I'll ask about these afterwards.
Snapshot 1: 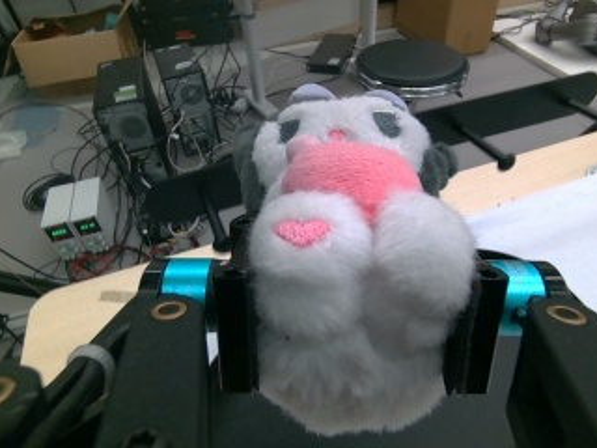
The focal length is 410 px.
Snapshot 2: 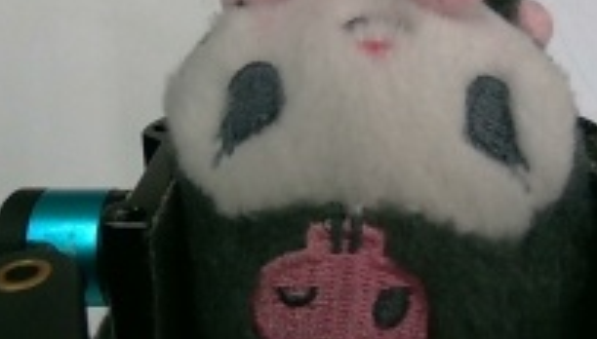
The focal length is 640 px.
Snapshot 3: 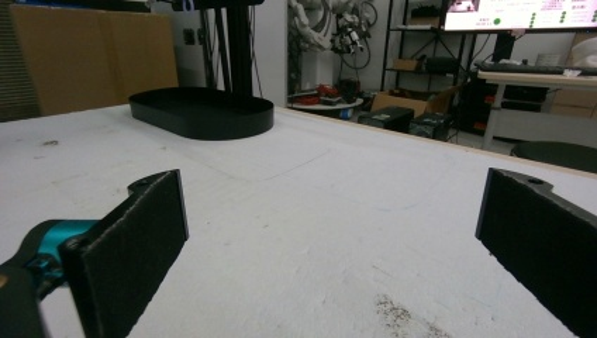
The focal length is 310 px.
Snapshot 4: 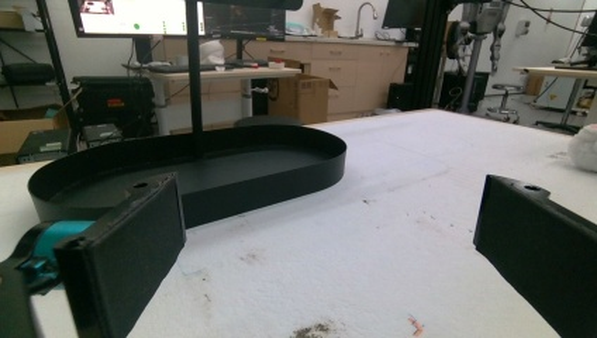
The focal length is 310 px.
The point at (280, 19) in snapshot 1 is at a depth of 166cm.
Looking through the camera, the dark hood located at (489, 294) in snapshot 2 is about 6cm away.
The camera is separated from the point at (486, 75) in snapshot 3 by 118cm.
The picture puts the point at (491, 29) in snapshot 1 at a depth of 213cm.
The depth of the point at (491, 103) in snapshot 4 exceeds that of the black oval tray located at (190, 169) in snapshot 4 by 330cm.
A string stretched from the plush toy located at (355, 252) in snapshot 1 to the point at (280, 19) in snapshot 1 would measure 180cm.
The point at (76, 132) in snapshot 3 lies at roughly 44cm from the camera.
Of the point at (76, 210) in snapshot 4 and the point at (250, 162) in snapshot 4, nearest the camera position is the point at (76, 210) in snapshot 4.
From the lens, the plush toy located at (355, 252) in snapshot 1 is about 7cm away.
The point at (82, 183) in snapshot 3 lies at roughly 29cm from the camera.
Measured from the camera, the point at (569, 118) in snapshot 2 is 6cm away.
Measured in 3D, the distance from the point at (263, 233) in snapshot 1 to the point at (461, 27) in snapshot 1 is 239cm.
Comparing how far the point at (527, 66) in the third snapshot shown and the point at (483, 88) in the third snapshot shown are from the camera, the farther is the point at (483, 88) in the third snapshot shown.
